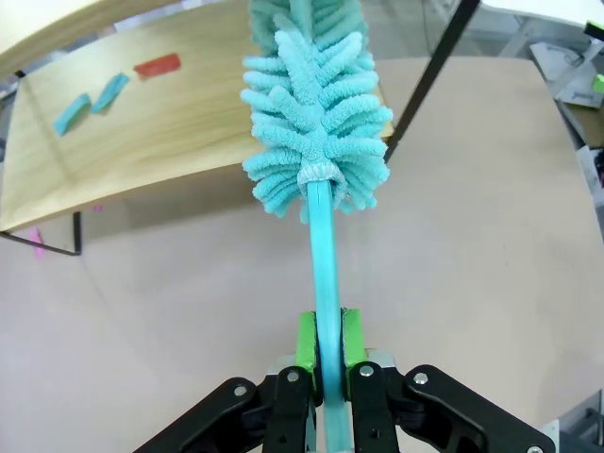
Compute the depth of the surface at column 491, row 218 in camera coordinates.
42.5 centimetres
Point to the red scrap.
column 156, row 65
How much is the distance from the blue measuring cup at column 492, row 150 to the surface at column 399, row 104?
No blue measuring cup in this image
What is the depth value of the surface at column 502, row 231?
42.1 centimetres
